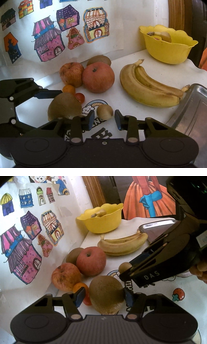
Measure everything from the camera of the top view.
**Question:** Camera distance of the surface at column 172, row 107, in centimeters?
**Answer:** About 16.0 centimeters.

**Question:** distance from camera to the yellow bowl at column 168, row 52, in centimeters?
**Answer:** The camera is 22.2 centimeters from the yellow bowl at column 168, row 52.

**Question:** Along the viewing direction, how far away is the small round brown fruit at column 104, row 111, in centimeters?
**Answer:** It's roughly 14.2 centimeters from the lens.

